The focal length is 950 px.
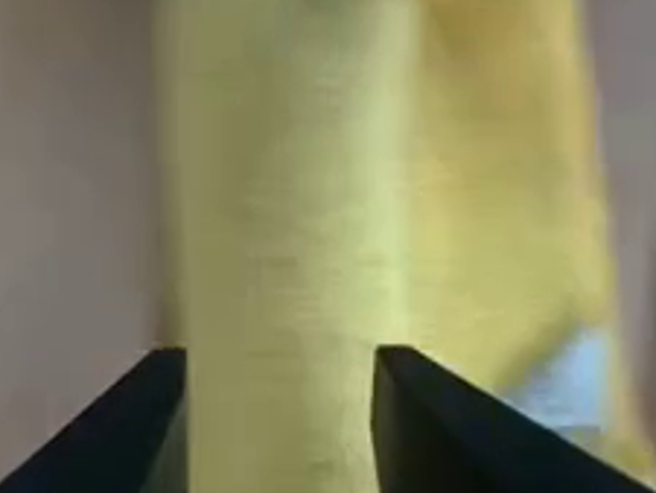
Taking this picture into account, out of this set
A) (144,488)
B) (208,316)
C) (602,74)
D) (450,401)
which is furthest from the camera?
(602,74)

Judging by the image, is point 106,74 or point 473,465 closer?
point 473,465

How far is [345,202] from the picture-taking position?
0.172 metres

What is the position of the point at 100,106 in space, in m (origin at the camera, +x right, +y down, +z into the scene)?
(-0.046, -0.028, 0.184)

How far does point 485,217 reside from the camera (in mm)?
198

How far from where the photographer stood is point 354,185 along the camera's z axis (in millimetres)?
175

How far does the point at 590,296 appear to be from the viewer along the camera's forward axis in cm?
19.9

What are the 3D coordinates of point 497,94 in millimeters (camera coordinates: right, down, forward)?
(35, -32, 207)

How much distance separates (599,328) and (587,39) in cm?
6.8

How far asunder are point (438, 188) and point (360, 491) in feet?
0.231

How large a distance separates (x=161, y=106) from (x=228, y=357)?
5.8cm

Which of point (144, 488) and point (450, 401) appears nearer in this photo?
point (144, 488)

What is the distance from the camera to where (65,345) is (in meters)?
0.169

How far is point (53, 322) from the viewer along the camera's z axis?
0.170m

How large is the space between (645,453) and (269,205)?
0.299 feet

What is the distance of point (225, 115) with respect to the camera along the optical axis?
17.4 centimetres

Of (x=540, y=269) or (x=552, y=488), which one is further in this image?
(x=540, y=269)

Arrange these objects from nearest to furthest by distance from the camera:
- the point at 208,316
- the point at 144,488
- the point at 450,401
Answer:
the point at 144,488 → the point at 450,401 → the point at 208,316

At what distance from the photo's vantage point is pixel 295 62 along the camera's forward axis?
17.9cm

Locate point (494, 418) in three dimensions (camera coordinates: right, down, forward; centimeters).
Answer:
(1.4, 1.5, 8.7)

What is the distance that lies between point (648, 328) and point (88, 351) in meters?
0.114

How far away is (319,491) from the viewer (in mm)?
149
